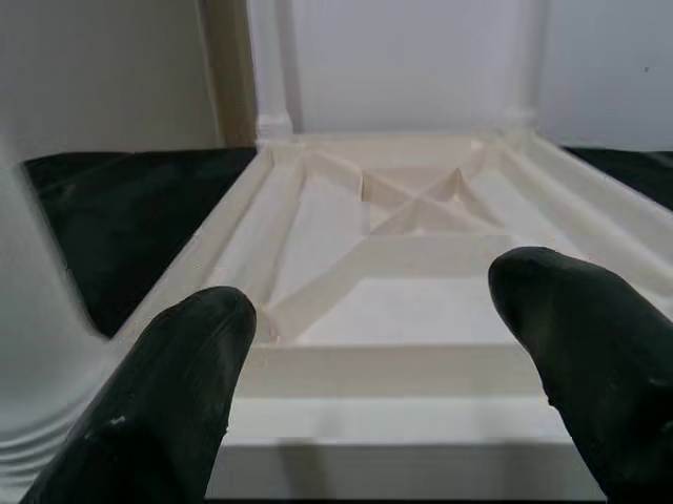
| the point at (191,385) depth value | 6.9 centimetres |
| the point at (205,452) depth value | 7.2 centimetres |
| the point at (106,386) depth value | 6.5 centimetres |
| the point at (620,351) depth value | 6.3 centimetres |
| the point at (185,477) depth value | 6.6 centimetres |
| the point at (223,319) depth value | 8.4 centimetres |
